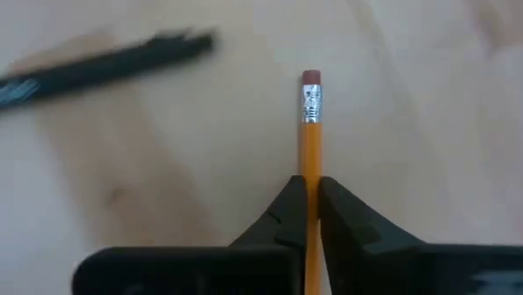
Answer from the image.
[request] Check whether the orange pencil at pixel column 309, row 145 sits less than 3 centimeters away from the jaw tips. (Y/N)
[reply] Y
